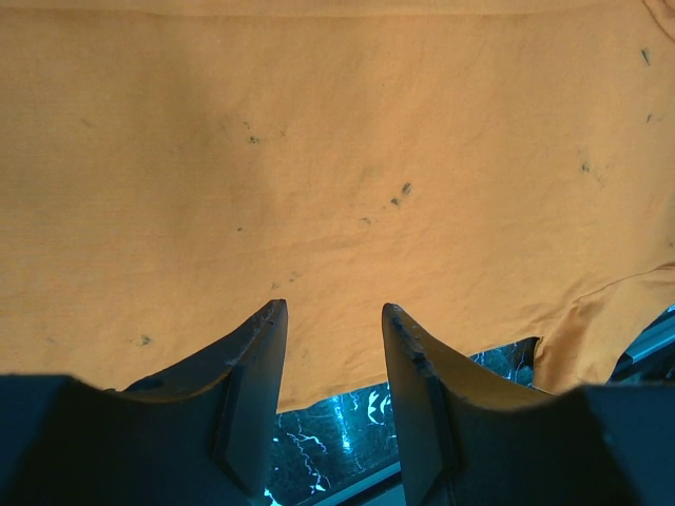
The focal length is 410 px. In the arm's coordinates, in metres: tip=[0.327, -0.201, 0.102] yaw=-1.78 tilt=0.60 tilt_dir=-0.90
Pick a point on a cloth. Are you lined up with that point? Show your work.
Cloth: pixel (456, 160)
Where the gripper would land if lowered vertically: (270, 231)
Offset right in the image ≈ 0.116 m
Offset up in the image ≈ 0.032 m
Image right, in the arm's axes = (cos(yaw), sin(yaw)) = (cos(-1.78), sin(-1.78)) = (-0.208, -0.978)
Image up, in the arm's axes = (-sin(yaw), cos(yaw)) = (0.978, -0.208)
Move = offset right * image right + offset up * image up = 0.116 * (-0.208, -0.978) + 0.032 * (0.978, -0.208) = (0.007, -0.120) m
New position = tip + move = (0.327, -0.201) + (0.007, -0.120) = (0.334, -0.321) m
Length of the move = sqrt(0.007^2 + (-0.120)^2) = 0.120 m
Lined up (within 0.02 m)? 0.120 >= 0.02, so no
